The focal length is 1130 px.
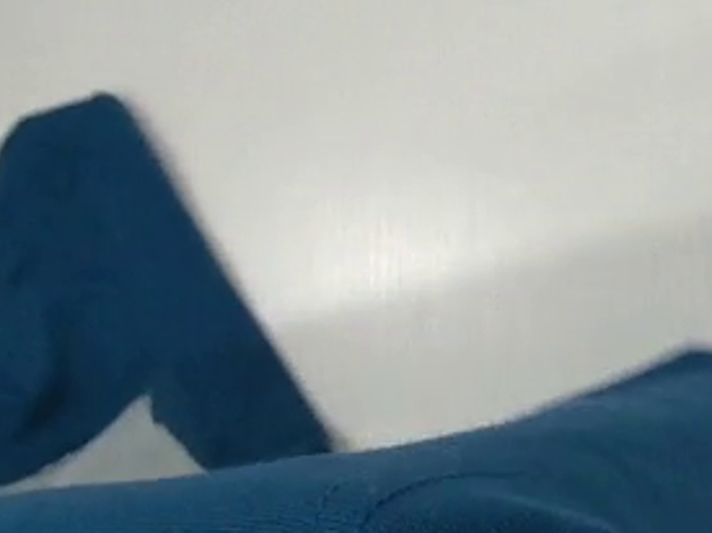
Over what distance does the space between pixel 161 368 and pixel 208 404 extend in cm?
3.6

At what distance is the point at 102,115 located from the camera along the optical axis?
60.1cm

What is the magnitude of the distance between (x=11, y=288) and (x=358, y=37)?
233 mm

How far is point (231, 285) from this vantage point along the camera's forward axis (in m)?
0.53

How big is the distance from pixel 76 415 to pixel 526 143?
0.859 ft

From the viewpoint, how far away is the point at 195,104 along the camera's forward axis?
1.886ft

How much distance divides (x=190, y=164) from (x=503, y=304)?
19.1 cm

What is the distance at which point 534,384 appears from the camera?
1.447 feet

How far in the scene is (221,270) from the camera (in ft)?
1.77

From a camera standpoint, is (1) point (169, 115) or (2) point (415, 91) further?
(1) point (169, 115)

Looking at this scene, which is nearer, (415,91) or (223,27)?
(415,91)

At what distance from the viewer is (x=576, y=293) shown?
44.0 cm

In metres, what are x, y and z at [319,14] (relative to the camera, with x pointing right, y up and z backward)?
(-0.017, 0.119, -0.545)

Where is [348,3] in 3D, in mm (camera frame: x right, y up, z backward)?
(-3, 122, -537)

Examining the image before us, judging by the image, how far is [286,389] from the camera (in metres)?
0.50

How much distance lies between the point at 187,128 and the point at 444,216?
0.16 m

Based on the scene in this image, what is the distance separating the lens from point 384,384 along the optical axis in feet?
1.57

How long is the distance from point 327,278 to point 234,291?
5.1 cm

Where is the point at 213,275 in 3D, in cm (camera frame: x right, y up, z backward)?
(-6.7, -0.5, -53.9)

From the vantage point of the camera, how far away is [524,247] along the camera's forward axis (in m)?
0.46
